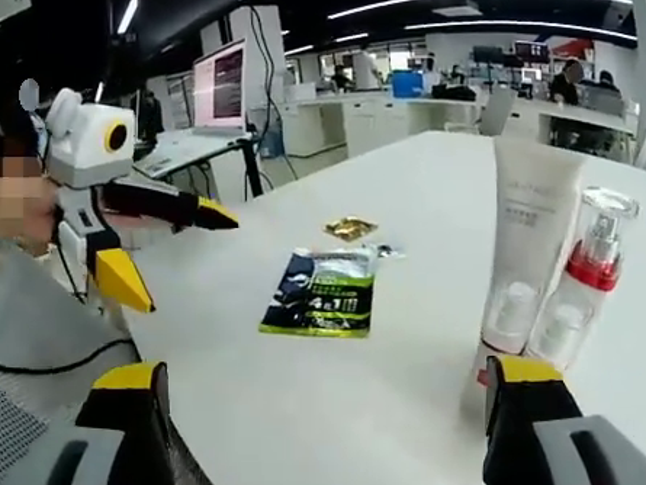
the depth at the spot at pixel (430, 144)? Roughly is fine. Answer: The depth is 93 centimetres.
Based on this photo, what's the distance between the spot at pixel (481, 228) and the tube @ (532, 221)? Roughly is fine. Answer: Around 29 centimetres.
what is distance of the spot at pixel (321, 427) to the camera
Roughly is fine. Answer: About 21 centimetres.
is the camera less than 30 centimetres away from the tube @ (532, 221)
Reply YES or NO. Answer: YES
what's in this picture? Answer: a white table in an office with a few packets, a squeeze tube and a clear bottle on it, plus yellow-tipped black grippers around the edges and desks and people in the background.
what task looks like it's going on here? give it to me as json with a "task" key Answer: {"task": "handling small items on a table with grippers"}
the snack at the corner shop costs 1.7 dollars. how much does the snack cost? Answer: 1.7 dollars
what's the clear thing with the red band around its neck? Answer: it's a small clear bottle with a see-through cap.
